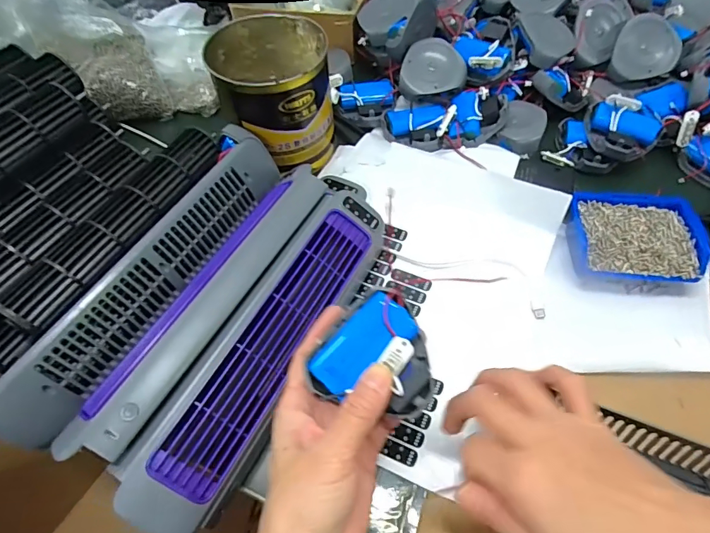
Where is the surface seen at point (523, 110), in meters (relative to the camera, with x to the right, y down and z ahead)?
(0.194, -0.179, 0.498)

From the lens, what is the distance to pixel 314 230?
387 millimetres

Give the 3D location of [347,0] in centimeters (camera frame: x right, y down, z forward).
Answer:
(-1.1, -36.5, 59.7)

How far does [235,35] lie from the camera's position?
45.5 centimetres

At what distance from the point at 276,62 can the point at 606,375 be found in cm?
45.9

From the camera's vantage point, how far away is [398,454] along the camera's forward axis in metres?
0.332

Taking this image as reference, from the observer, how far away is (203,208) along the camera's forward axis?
0.386m

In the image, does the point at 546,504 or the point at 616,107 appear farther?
the point at 616,107

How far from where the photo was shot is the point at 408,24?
0.501 metres

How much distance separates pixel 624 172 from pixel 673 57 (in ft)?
0.516

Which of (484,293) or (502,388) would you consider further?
(484,293)

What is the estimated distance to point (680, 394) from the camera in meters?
0.348

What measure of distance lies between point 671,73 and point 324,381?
56.4 cm

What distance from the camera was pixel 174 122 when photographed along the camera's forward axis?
54.7 cm

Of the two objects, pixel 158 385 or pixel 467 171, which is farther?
pixel 467 171

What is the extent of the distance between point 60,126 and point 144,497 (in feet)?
1.061

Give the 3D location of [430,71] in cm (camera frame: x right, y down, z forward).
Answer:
(8.9, -22.9, 51.0)

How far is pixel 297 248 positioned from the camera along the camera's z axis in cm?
37.9

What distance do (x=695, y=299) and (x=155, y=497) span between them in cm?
46.2

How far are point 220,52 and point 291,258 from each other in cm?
24.3

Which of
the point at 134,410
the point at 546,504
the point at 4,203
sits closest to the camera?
the point at 546,504

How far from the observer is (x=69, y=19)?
0.464m

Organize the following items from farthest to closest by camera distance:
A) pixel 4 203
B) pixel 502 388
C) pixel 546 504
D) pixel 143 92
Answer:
1. pixel 143 92
2. pixel 4 203
3. pixel 502 388
4. pixel 546 504
